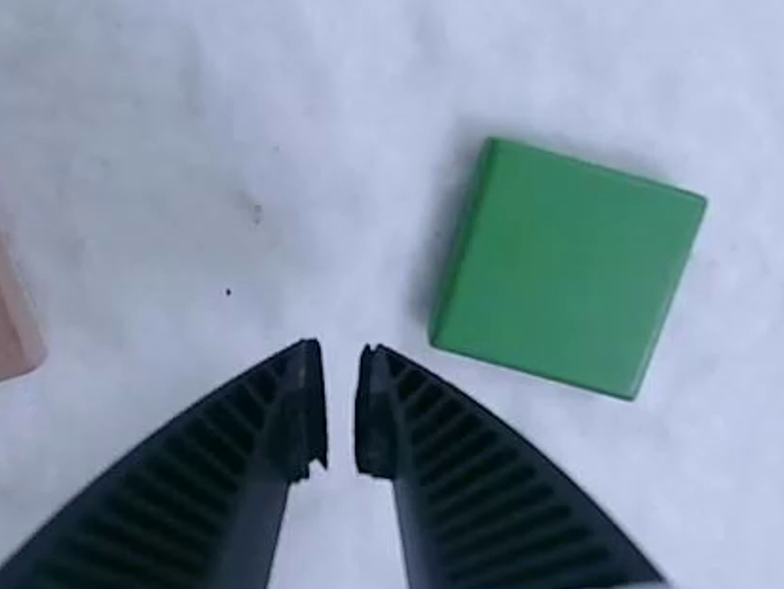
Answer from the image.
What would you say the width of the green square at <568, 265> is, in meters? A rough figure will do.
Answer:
0.04
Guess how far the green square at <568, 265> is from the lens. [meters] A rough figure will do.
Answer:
0.14
